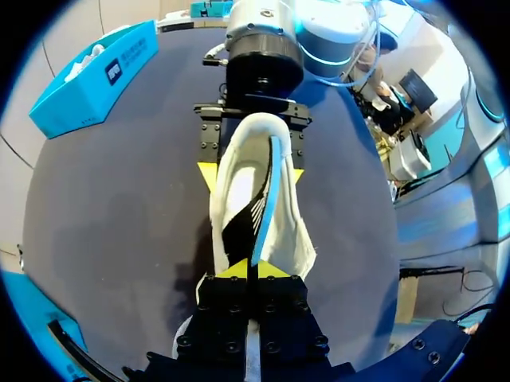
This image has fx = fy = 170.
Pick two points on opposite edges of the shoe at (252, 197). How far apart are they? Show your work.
True size ~ 7.1 cm
Endpoints: (210, 202), (295, 194)
Size in pixels = sqrt((295 - 210)**2 + (202 - 194)**2) = 85 px
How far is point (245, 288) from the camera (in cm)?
8.0
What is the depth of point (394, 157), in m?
1.424
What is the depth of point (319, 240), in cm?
22.7
